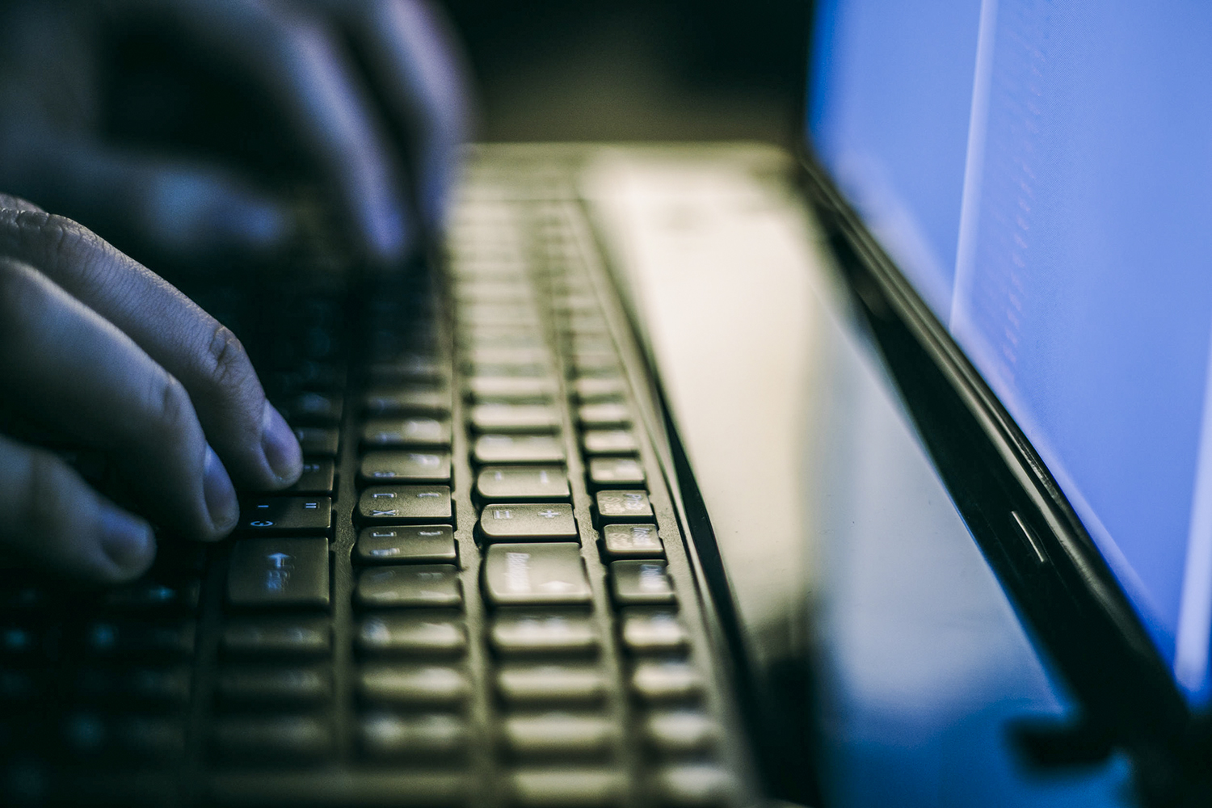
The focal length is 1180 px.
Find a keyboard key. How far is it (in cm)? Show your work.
Location: (273, 738)
Endpoints: (215, 737), (331, 739)
Apparent size = sqrt((331 - 215)**2 + (739 - 737)**2) = 116 px
Actual size ~ 1.5 cm
Distance from the camera = focal length * actual size / apparent size = 1180 * 1.5 / 116 = 15.3 cm
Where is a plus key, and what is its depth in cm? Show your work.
Location: (528, 522)
Endpoints: (480, 521), (576, 522)
Apparent size = sqrt((576 - 480)**2 + (522 - 521)**2) = 96 px
Actual size ~ 1.5 cm
Distance from the camera = focal length * actual size / apparent size = 1180 * 1.5 / 96 = 18.4 cm
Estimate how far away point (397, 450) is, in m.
0.208
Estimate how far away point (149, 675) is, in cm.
15.7
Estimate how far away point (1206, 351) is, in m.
0.147
